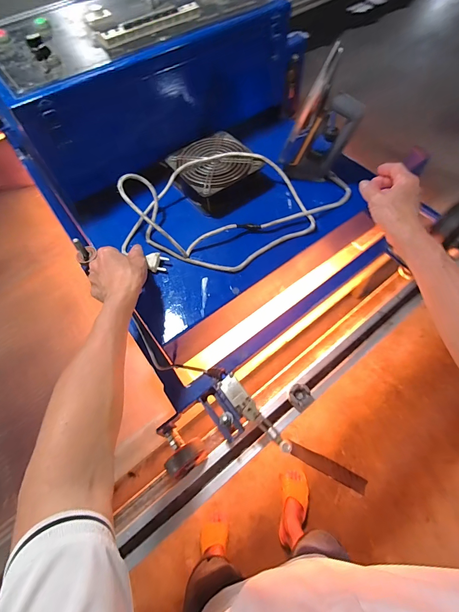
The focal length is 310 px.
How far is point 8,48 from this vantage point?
0.486 m

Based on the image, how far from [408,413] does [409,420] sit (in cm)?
2.4

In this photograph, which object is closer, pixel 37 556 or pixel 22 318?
pixel 37 556

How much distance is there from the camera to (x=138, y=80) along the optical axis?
56.8cm

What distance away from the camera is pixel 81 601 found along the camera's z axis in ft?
0.640

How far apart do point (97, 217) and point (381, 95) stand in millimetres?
1166

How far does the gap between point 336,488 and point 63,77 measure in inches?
54.49

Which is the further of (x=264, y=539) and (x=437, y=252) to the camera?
(x=264, y=539)

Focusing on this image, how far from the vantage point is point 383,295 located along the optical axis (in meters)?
0.675

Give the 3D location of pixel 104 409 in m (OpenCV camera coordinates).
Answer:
(-0.122, 0.100, 0.312)

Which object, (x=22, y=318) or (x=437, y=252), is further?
(x=22, y=318)

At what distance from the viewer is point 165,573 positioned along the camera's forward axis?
3.526 ft

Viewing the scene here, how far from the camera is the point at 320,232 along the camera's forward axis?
1.816 ft

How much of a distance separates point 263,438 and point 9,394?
51.3cm

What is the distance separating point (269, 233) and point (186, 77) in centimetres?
36.4

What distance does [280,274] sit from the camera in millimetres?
699

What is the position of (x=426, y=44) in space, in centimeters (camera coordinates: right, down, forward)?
(87.9, -117.3, 130.1)

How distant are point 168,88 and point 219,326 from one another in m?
0.491

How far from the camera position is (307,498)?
113.9cm

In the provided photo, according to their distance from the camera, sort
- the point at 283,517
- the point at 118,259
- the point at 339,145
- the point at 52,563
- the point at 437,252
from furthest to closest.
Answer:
the point at 283,517 → the point at 339,145 → the point at 118,259 → the point at 437,252 → the point at 52,563

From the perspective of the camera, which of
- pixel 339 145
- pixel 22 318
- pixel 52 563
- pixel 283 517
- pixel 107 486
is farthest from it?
pixel 283 517

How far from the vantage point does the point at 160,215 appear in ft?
1.942

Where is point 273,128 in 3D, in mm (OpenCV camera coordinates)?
(108, -444, 743)
